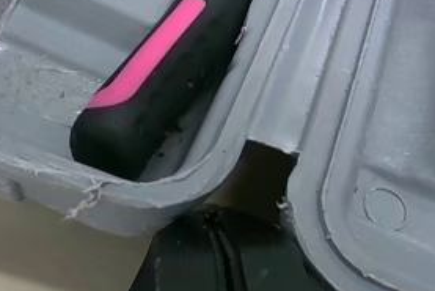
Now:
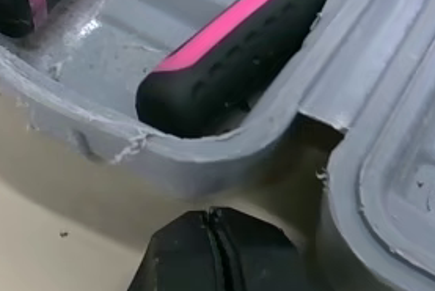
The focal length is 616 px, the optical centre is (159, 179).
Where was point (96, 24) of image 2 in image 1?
[0, 46]
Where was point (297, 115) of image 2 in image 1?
[246, 142]
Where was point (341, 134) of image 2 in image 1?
[293, 158]
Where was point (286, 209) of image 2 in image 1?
hidden
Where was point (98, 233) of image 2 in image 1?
[41, 281]
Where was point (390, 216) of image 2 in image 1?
[357, 239]
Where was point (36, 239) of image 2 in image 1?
out of view
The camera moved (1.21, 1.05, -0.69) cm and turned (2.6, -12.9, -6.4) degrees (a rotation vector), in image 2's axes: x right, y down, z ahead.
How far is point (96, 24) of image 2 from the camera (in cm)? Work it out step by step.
Same point in image 1: (0, 46)
Lens distortion: small
Corrected for the turn = (0, 46) rotated by (-2.6, 12.9, 6.4) degrees = (156, 70)
Shift in x = 156 - 96 = 60 px
Pixels from centre = 156 - 159 = -3 px
Depth = (focal length * move right - pixels from centre * move ahead) / shift = (616 * 1.21 - (-3) * (-0.69)) / 60 = (745.36 - 2.07) / 60 = 743.29 / 60 = 12.4 cm
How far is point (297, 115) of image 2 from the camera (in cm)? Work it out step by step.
Same point in image 1: (246, 142)
Lens distortion: small
Corrected for the turn = (246, 142) rotated by (-2.6, 12.9, 6.4) degrees = (397, 187)
Shift in x = 397 - 297 = 100 px
Pixels from centre = 397 - 159 = 238 px
Depth = (focal length * move right - pixels from centre * move ahead) / shift = (616 * 1.21 - 238 * (-0.69)) / 100 = (745.36 - (-164.22)) / 100 = 909.58 / 100 = 9.1 cm
